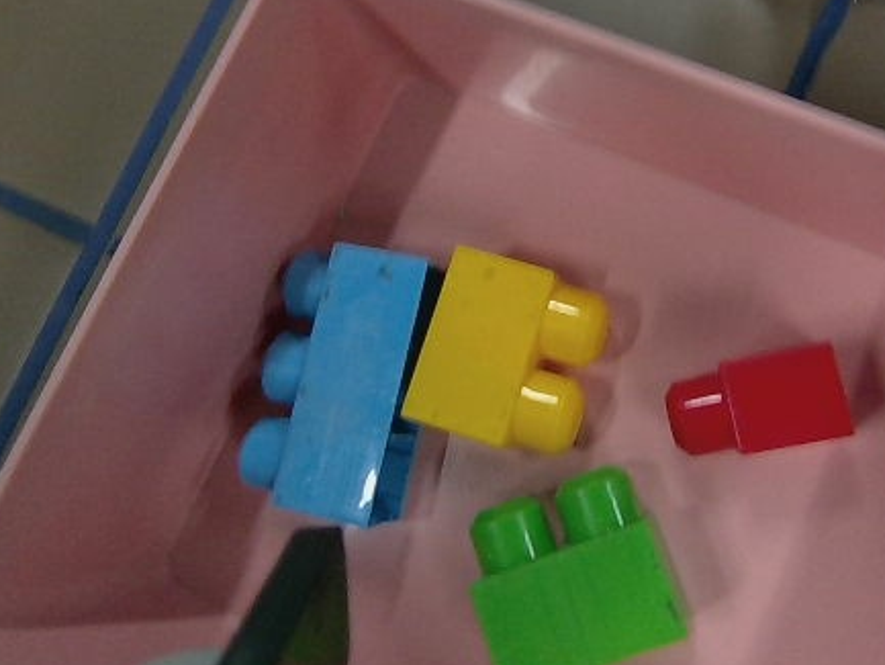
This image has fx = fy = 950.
is the red block near (x=767, y=402) less than 0.57 in across
(yes/no)
Answer: No.
Which horizontal direction does the yellow block near (x=507, y=316) take toward the red block near (x=767, y=402) in this image, right or left?
Answer: Right.
